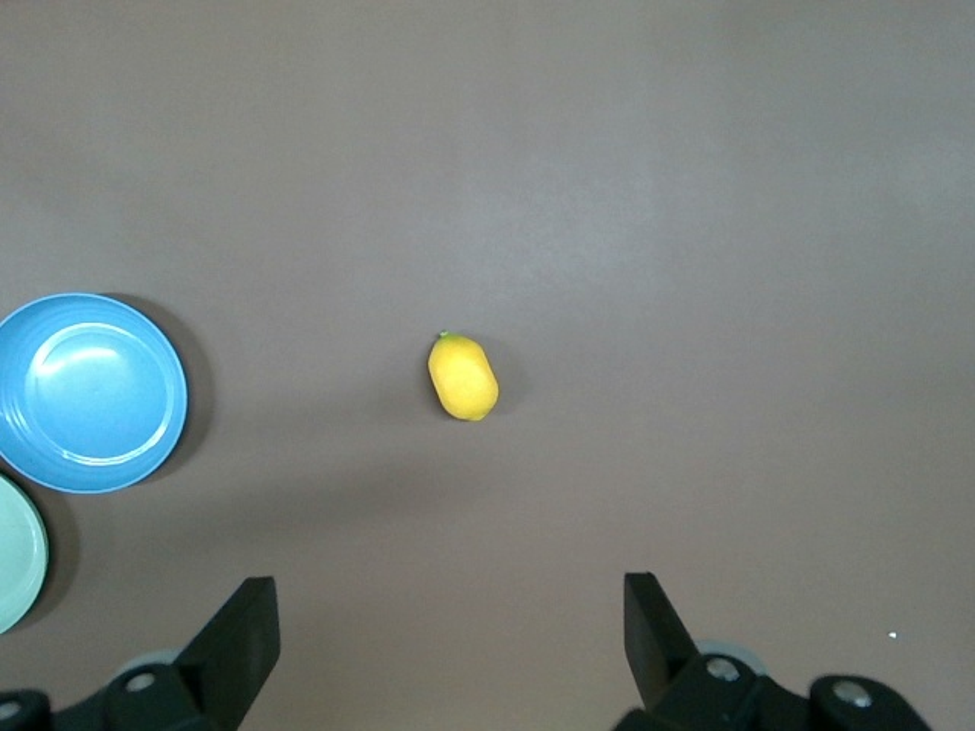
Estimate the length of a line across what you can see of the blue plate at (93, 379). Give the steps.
Real size ≈ 19.6 cm
Opposite edges: (93, 294), (93, 492)
Apparent size = 492 - 294 = 198 px
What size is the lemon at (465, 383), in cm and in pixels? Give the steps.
Real size ≈ 9.3 cm
Opposite edges: (443, 332), (480, 418)
Apparent size = sqrt((480 - 443)^2 + (418 - 332)^2) = 94 px
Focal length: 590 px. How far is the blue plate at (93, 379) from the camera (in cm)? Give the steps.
Depth = focal length * real size / apparent size = 590 * 19.6 / 198 = 58.4 cm
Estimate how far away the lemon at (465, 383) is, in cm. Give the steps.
Depth = focal length * real size / apparent size = 590 * 9.3 / 94 = 58.4 cm
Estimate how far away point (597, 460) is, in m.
0.630
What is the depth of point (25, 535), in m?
0.590
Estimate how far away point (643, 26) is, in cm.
58.5
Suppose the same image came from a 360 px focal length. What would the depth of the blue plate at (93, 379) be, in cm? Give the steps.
Depth = focal length * real size / apparent size = 360 * 19.6 / 198 = 35.6 cm
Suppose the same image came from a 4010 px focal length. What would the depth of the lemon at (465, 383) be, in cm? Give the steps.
Depth = focal length * real size / apparent size = 4010 * 9.3 / 94 = 396.7 cm
